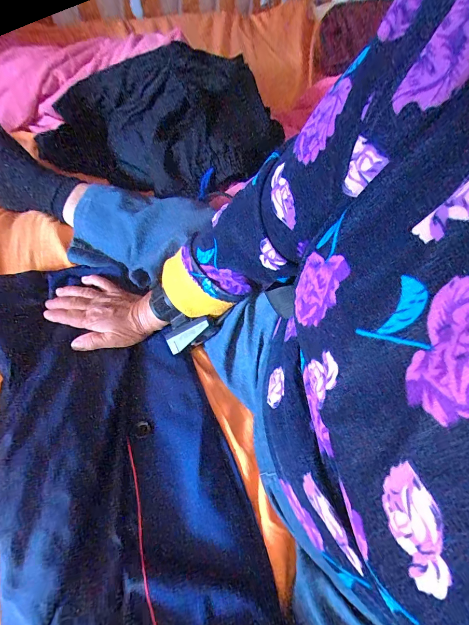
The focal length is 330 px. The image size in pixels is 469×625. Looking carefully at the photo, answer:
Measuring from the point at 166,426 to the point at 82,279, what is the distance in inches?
10.40

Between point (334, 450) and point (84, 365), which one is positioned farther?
point (84, 365)

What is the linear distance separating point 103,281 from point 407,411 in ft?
1.48

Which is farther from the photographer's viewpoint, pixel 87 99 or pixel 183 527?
pixel 87 99

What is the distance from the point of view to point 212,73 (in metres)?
0.54

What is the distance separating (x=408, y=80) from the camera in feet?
0.52

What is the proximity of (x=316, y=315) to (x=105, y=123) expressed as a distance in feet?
2.42

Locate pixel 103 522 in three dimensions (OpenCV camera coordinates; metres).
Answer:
(-0.129, 0.207, 0.323)

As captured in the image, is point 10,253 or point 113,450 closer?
point 113,450

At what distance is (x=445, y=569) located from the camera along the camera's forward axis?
0.463 feet

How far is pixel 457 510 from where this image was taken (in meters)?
0.14

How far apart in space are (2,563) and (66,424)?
0.12 meters

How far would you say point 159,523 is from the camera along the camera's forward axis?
0.34 metres

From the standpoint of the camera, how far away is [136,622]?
0.935 feet

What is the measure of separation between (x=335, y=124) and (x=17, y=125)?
76.2 centimetres

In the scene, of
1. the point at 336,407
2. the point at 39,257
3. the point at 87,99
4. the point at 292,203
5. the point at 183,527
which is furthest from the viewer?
the point at 87,99

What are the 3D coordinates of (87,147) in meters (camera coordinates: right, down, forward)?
(-0.357, -0.403, 0.801)

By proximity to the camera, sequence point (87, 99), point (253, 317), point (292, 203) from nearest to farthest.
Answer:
point (292, 203) < point (253, 317) < point (87, 99)

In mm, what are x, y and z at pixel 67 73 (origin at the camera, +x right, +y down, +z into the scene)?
(-318, -456, 625)

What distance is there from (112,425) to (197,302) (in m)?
0.17

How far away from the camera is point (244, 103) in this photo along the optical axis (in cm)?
65.9

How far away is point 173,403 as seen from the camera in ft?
1.34

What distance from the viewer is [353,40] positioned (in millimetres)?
1052
